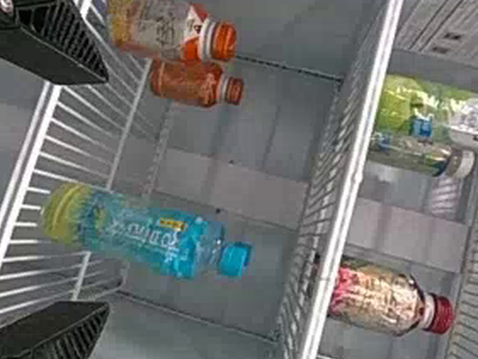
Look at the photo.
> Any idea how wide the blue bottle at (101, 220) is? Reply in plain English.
Best guess: 5.3 cm.
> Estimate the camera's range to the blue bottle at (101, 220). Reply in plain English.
Maybe 35.7 cm.
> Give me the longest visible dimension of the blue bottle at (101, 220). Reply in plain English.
Around 20.7 cm, longest side.
